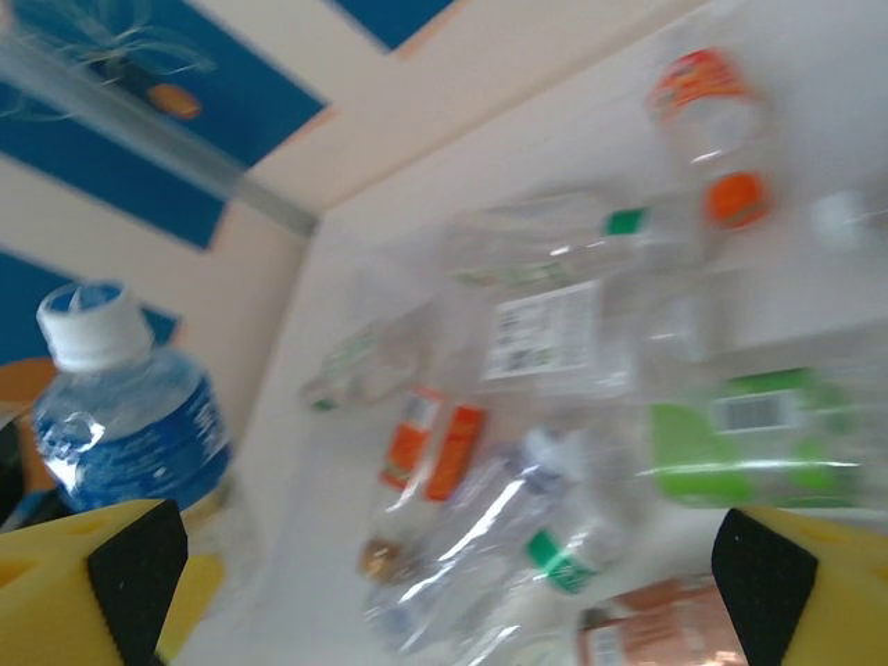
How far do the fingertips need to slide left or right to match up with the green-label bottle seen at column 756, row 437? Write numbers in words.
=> right by thirteen centimetres
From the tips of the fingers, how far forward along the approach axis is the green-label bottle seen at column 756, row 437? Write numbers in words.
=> twelve centimetres
